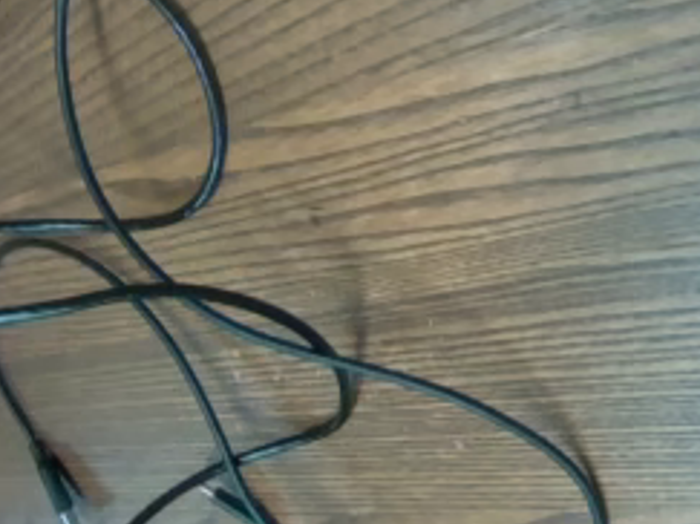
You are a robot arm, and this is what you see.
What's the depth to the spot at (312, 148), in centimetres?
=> The estimated depth of the spot at (312, 148) from the camera is 31.8 centimetres.
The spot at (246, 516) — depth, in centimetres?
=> From the lens, the spot at (246, 516) is about 42.2 centimetres away.
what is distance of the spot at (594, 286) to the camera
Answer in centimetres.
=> From where the picture was taken, the spot at (594, 286) is about 28.4 centimetres away.
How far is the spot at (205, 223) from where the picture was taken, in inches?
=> The spot at (205, 223) has a depth from the camera of 14.1 inches.
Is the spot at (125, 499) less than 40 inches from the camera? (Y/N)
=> Y
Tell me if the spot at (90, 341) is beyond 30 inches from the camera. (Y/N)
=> N
